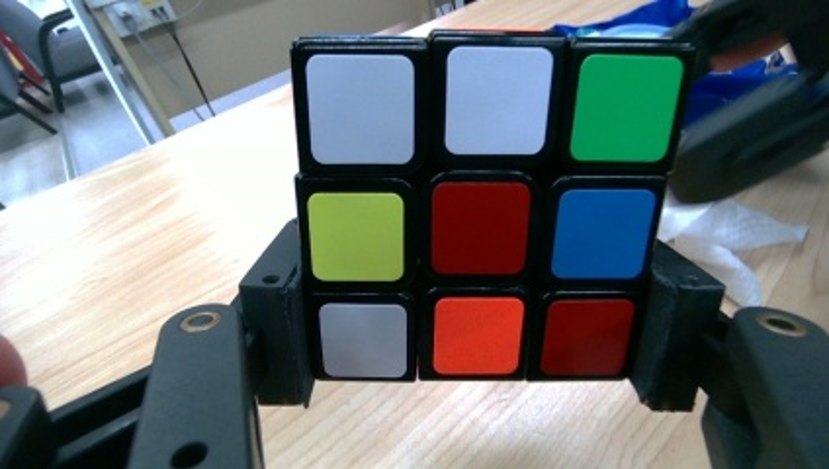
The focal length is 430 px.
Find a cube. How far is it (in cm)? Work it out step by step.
Position in the image: (483, 210)
Edges: (431, 228), (528, 228)
Apparent size = 528 - 431 = 97 px
Actual size ≈ 1.7 cm
Depth = focal length × actual size / apparent size = 430 × 1.7 / 97 = 7.5 cm
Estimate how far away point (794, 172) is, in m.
0.221
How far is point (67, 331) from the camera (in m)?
0.233
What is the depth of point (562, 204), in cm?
7.3
